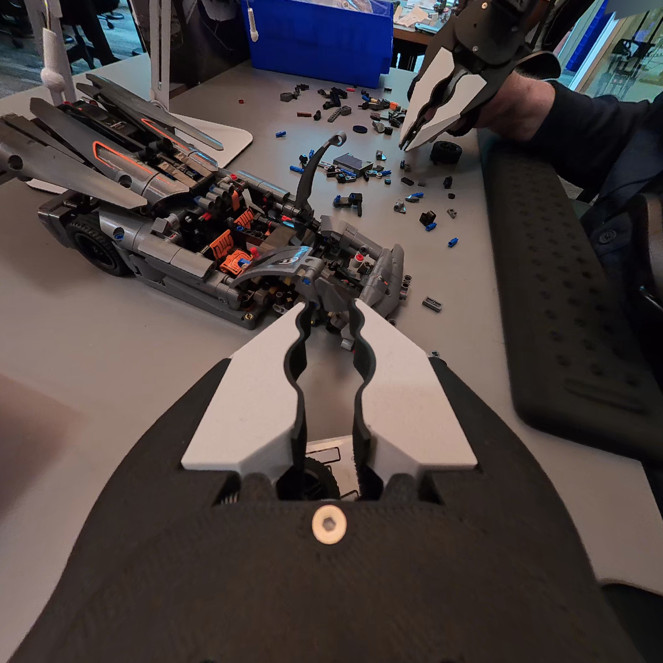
**Question:** So how far away from us is point 630,243 in this picture in inches?
**Answer:** 10.0

**Question:** Between point 188,295 and point 133,458, how far is it in inches?
**Answer:** 6.3

**Question:** Ranking point 19,343 and point 55,60 by distance from the camera, which comes out farther?
**Answer:** point 19,343

**Question:** how far is point 19,343 from point 630,243 in real life
Use inches.
**Answer:** 19.5

**Question:** Can you see whether point 133,458 or point 26,124 is farther from the camera?
**Answer:** point 26,124

**Question:** What's the z-distance of point 188,295 from the camera in inches?
**Answer:** 7.9

**Question:** For this image, determine the depth of point 54,177. Use inches.
**Answer:** 6.6

